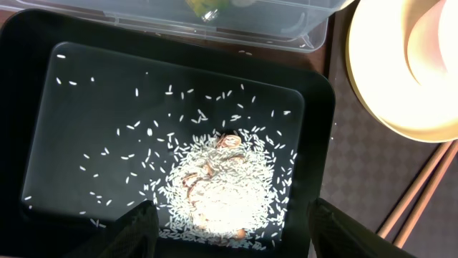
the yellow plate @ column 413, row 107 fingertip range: 26.3 centimeters.
